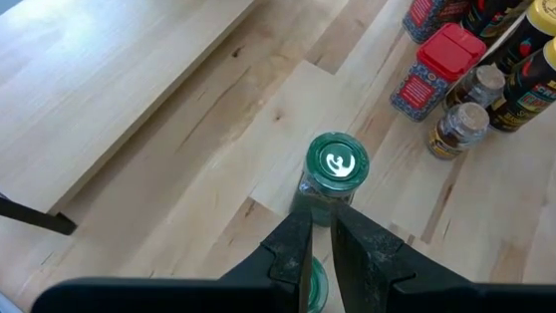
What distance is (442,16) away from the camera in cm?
38.3

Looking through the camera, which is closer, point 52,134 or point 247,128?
point 52,134

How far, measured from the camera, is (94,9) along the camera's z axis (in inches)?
13.78

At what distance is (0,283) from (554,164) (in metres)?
0.563

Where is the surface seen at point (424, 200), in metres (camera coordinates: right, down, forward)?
(0.152, 0.046, 0.327)

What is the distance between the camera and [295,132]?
0.353 m

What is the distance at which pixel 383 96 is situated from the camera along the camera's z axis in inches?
14.98

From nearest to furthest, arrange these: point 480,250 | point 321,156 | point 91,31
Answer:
1. point 321,156
2. point 480,250
3. point 91,31

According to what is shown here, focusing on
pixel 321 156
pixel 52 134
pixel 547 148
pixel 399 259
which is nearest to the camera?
pixel 399 259

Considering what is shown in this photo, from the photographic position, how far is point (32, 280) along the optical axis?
10.92 inches

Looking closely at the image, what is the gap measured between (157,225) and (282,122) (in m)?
0.165

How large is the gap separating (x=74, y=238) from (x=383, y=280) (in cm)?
31.5

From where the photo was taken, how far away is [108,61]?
323 millimetres

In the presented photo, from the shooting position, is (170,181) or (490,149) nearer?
(170,181)

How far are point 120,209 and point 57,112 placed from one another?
104 millimetres

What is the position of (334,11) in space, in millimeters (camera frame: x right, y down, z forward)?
(76, -196, 436)

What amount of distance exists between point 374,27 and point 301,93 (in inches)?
5.94

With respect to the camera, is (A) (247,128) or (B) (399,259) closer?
(B) (399,259)

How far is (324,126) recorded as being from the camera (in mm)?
358

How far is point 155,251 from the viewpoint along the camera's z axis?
0.293m

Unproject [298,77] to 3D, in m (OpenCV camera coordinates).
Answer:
(0.024, -0.094, 0.385)

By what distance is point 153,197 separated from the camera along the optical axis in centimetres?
31.4
